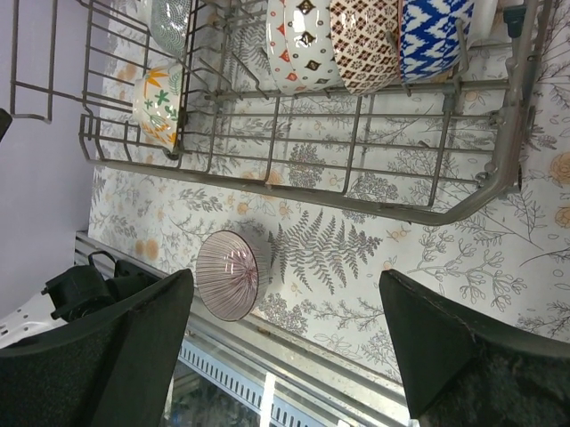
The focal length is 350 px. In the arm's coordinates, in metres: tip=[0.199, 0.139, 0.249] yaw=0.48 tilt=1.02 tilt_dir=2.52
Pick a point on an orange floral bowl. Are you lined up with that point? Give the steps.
Orange floral bowl: pixel (158, 89)
Spot straight below the gripper: (435, 233)
Gap right in the picture ≈ -0.294 m
Gap up in the picture ≈ 0.173 m
Picture right, in the arm's axes = (cos(yaw), sin(yaw)) = (cos(0.48), sin(0.48)) = (0.887, 0.462)
Picture up, in the arm's axes = (-sin(yaw), cos(yaw)) = (-0.462, 0.887)
Move = gap right × picture right + gap up × picture up = -0.294 × (0.887, 0.462) + 0.173 × (-0.462, 0.887) = (-0.341, 0.018) m
Target = tip + move = (0.199, 0.139) + (-0.341, 0.018) = (-0.142, 0.157) m
Length of the move = √((-0.341)² + 0.018²) = 0.341 m
Lined up (within 0.02 m)? 0.341 ≥ 0.02, so no
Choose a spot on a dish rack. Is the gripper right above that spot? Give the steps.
Dish rack: pixel (240, 140)
Spot straight below the gripper: (435, 233)
Gap right in the picture ≈ -0.265 m
Gap up in the picture ≈ 0.126 m
Picture right, in the arm's axes = (cos(yaw), sin(yaw)) = (cos(0.48), sin(0.48)) = (0.887, 0.462)
Picture up, in the arm's axes = (-sin(yaw), cos(yaw)) = (-0.462, 0.887)
Move = gap right × picture right + gap up × picture up = -0.265 × (0.887, 0.462) + 0.126 × (-0.462, 0.887) = (-0.293, -0.011) m
Target = tip + move = (0.199, 0.139) + (-0.293, -0.011) = (-0.094, 0.128) m
Length of the move = √((-0.293)² + (-0.011)²) = 0.293 m
Lined up (within 0.02 m)? 0.293 ≥ 0.02, so no
